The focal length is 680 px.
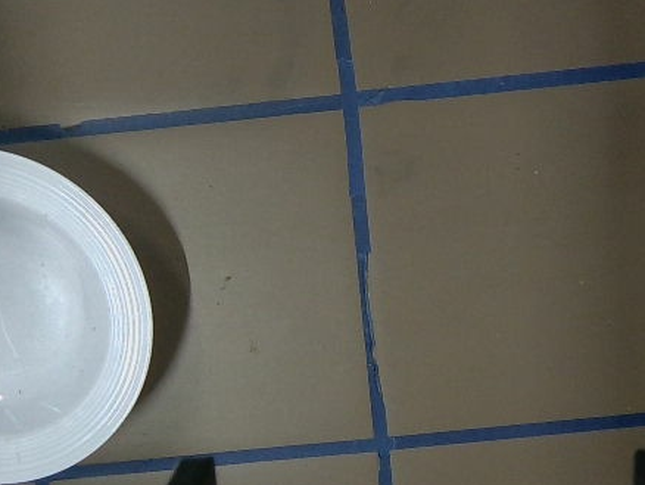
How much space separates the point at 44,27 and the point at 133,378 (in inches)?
9.23

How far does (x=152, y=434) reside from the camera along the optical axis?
0.498m

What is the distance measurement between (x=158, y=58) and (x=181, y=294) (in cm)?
15.8

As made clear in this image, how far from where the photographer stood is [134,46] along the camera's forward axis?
44.6cm

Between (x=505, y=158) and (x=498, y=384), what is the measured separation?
15.8cm

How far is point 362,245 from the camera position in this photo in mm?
461

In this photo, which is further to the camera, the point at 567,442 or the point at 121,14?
the point at 567,442

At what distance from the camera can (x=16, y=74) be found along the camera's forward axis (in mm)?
456

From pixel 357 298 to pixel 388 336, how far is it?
0.114ft

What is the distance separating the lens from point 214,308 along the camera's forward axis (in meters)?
0.477

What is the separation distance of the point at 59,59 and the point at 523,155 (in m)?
0.309

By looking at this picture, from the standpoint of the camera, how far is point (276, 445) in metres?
0.493

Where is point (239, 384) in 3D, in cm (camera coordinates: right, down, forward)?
(-5.8, 9.9, 48.6)

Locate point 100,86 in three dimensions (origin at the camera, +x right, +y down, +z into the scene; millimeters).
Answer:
(-144, -102, 453)

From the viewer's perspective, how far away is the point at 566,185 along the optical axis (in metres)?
0.442

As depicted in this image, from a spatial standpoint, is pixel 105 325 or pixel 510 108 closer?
pixel 510 108

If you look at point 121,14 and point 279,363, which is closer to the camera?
point 121,14

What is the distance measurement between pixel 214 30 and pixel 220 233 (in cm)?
13.3

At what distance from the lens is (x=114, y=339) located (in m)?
0.461

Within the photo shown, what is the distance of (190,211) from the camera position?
46.5cm

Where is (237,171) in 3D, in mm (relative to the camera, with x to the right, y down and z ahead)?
(-56, -47, 457)
